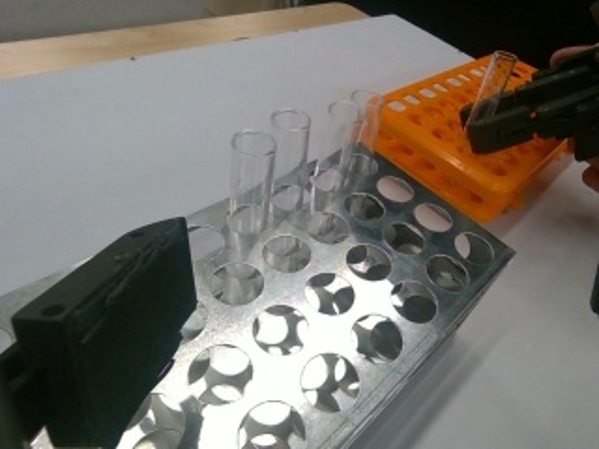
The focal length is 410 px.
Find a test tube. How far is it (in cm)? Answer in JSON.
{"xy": [291, 120], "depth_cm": 15.6}
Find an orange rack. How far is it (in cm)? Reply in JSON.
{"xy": [480, 182], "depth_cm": 27.1}
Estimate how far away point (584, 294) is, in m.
0.282
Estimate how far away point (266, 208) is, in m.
0.171
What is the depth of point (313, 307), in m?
0.143
